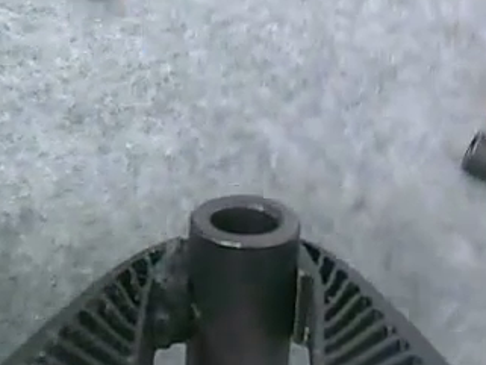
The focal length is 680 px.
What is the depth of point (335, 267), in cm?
11.8
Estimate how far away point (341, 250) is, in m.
0.271
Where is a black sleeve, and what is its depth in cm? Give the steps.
Pixel: (241, 340)
Opposite edges: (193, 309), (294, 310)
Size in the image = √((294 − 193)² + (310 − 309)²) = 101 px
Physical size ≈ 1.8 cm
Depth = focal length × physical size ÷ size in the image = 680 × 1.8 ÷ 101 = 12.1 cm
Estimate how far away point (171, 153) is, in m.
0.284
